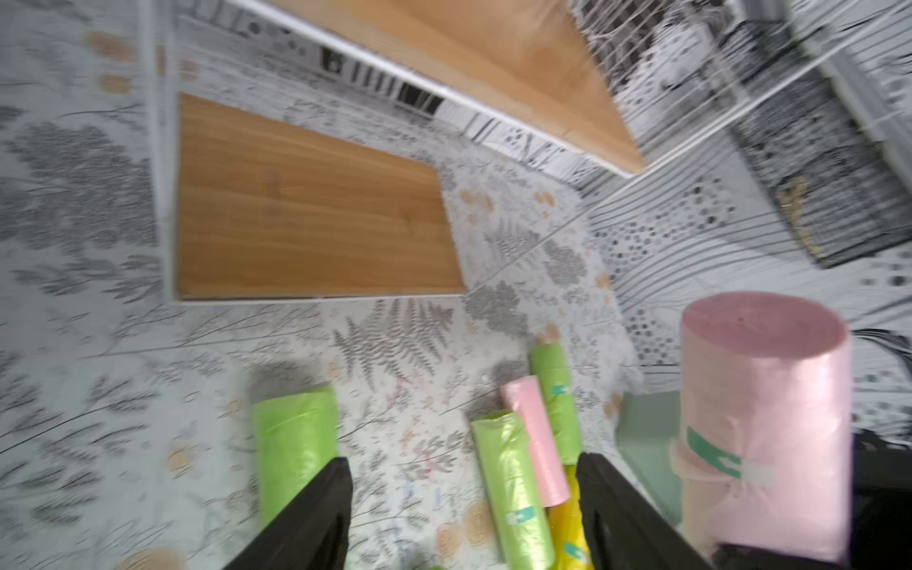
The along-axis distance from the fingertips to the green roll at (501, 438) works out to 6.8 in.
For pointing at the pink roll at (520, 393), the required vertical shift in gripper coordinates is down.
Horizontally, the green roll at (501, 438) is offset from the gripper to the right.
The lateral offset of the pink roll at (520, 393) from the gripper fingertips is 2.8 in right.
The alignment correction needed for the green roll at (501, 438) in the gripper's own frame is 1.7 in right and 7.9 in down.
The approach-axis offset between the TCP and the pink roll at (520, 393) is 9.0 in.
